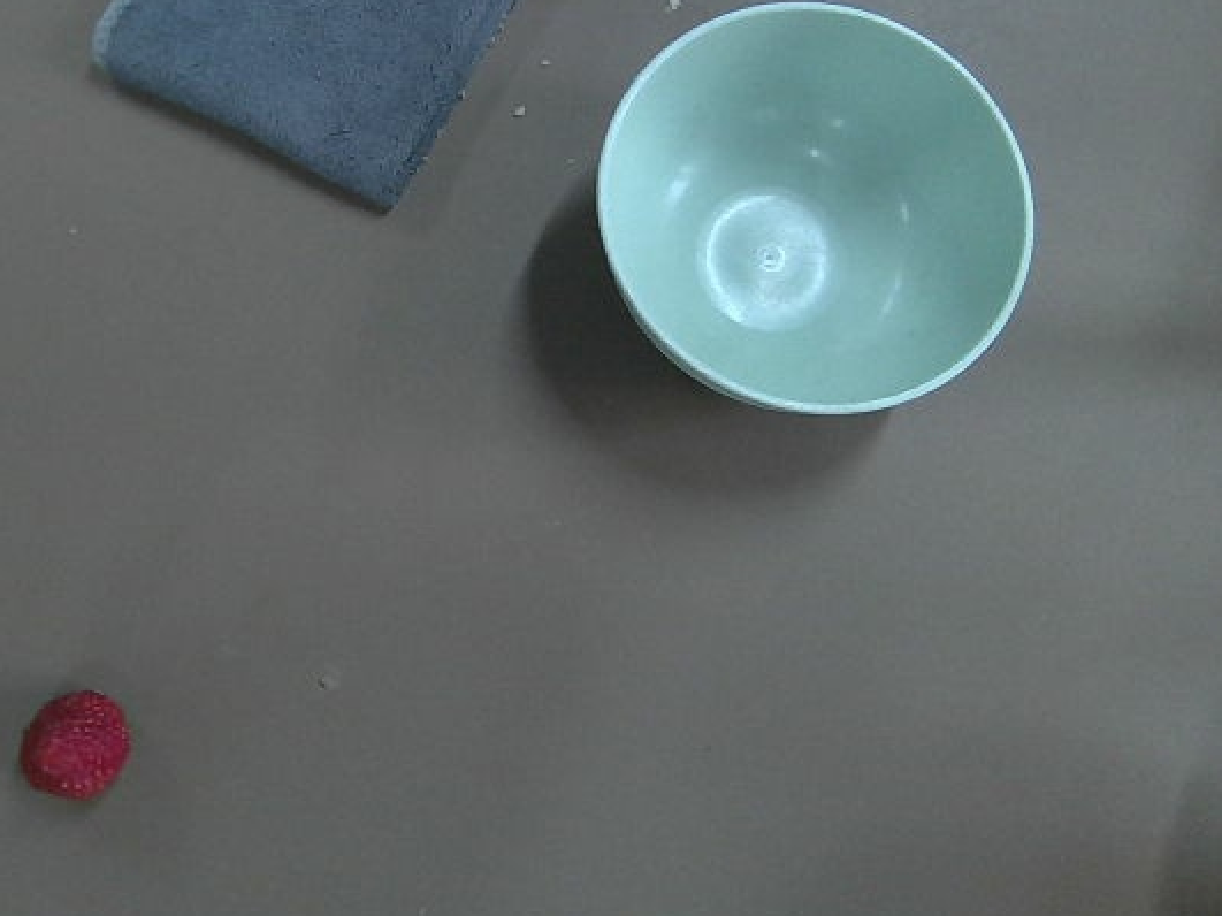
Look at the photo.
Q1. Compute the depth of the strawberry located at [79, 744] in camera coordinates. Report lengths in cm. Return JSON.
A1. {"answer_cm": 31.6}

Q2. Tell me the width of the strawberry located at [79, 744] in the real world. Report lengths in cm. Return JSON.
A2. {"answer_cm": 3.2}

